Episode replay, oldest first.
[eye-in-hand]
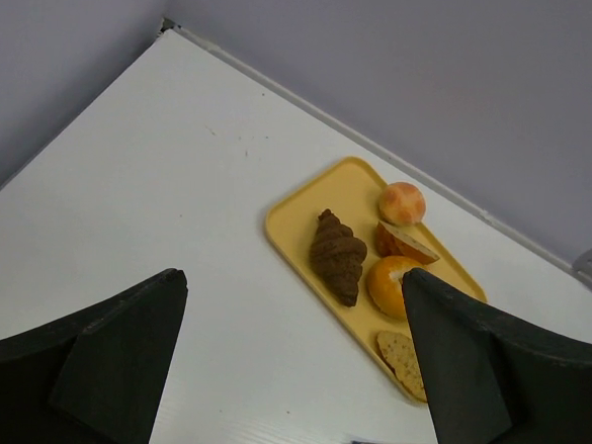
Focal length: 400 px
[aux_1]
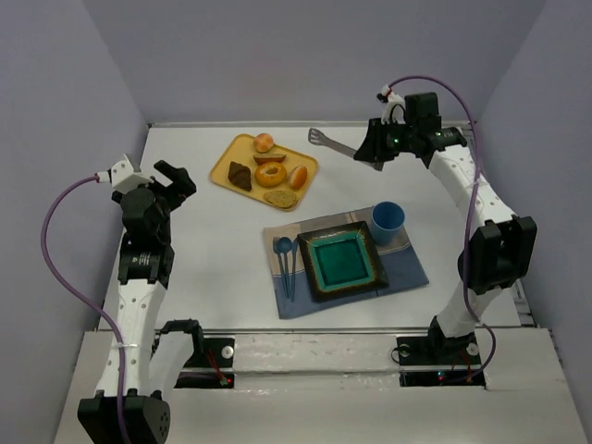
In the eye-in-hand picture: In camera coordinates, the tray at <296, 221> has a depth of 497 mm.
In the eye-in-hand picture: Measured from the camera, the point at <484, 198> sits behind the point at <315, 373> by 277 mm.
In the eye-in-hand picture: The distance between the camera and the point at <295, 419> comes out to 382 mm.
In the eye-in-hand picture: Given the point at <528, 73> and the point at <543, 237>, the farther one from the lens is the point at <543, 237>.
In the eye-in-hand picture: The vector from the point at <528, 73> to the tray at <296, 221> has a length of 366 mm.
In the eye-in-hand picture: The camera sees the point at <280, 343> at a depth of 414 mm.
